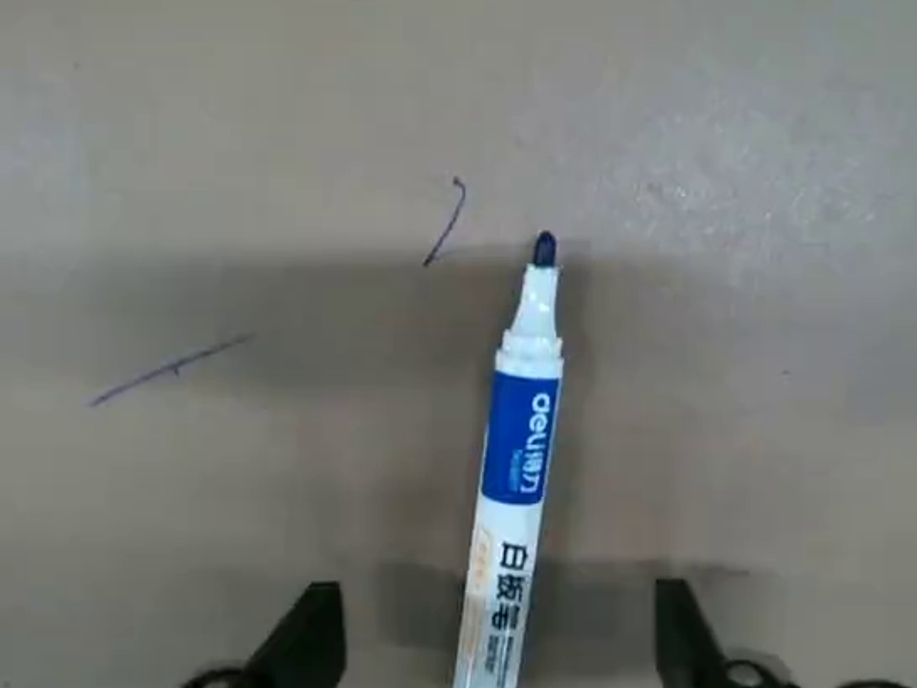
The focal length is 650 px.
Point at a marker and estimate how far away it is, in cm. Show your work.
Location: (521, 430)
Edge pixels: (477, 496), (544, 505)
Span in pixels = sqrt((544 - 477)**2 + (505 - 496)**2) = 68 px
Actual span ~ 1.5 cm
Depth = focal length * actual span / span in pixels = 650 * 1.5 / 68 = 14.3 cm
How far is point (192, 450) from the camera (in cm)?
15.7
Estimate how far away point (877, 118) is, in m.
0.137
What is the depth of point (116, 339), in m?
0.153
